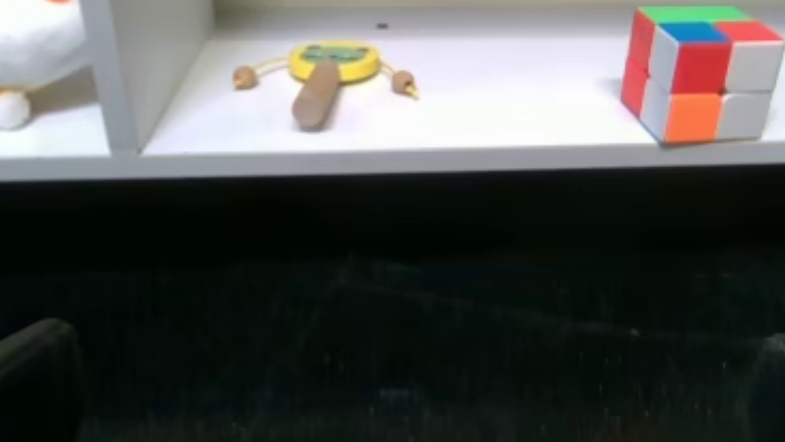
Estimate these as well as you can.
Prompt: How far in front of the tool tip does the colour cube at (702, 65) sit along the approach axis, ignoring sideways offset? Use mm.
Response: 203 mm

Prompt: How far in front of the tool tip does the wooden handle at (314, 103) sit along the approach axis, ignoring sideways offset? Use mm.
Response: 214 mm

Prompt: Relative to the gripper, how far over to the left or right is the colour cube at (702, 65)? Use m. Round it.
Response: 0.11 m to the right

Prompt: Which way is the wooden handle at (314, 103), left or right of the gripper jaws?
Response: Left

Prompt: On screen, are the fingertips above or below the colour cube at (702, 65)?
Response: Below

